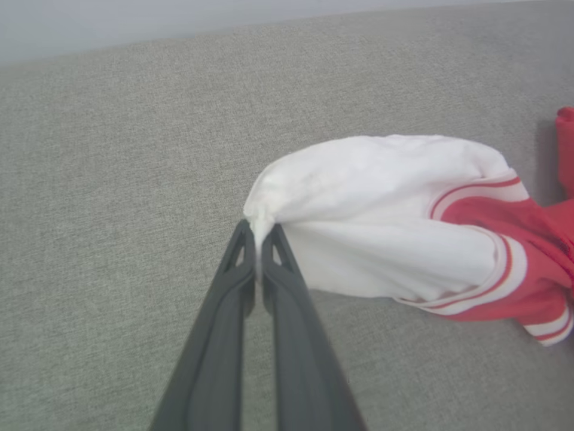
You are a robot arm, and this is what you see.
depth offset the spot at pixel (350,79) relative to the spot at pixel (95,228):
8.5 cm
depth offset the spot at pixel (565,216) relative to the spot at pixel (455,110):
-7.0 cm
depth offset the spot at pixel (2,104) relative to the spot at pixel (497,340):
4.1 cm
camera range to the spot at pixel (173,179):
19.5 cm
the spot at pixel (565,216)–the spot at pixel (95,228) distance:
29.2 cm
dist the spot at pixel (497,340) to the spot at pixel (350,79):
22.2 cm
